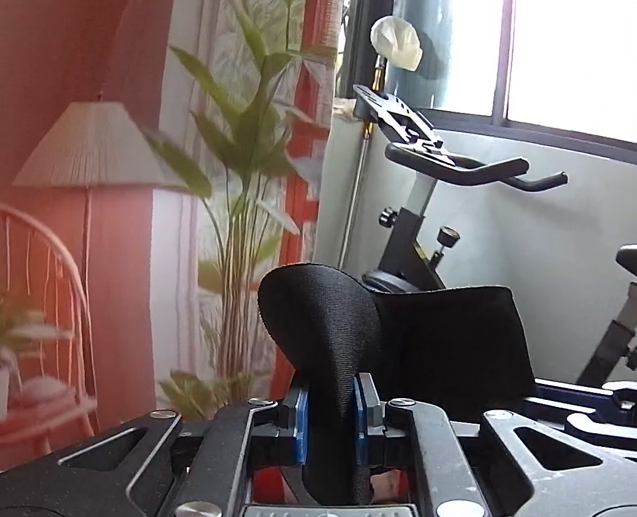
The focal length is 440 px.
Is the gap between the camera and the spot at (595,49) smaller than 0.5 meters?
No

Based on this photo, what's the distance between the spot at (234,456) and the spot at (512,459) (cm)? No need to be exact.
5 centimeters

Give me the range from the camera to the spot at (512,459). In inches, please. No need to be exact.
3 inches

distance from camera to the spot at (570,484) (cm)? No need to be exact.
6 centimeters

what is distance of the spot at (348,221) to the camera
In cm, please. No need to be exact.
151 centimeters

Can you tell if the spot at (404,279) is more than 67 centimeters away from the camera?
Yes

